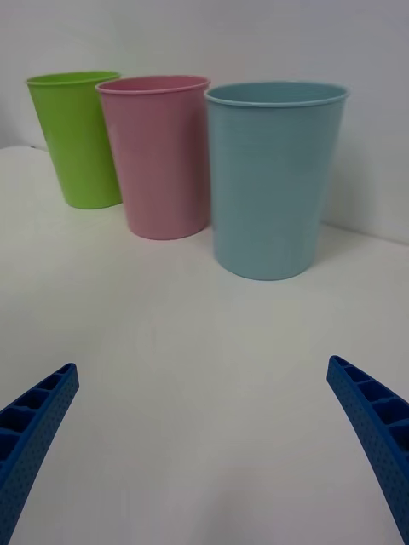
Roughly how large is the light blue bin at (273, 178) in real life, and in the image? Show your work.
True size: about 26.7 cm
Opposite edges: (276, 82), (276, 280)
Apparent size = 280 - 82 = 198 px
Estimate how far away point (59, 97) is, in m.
0.531
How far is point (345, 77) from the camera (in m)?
0.447
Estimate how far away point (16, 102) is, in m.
0.906
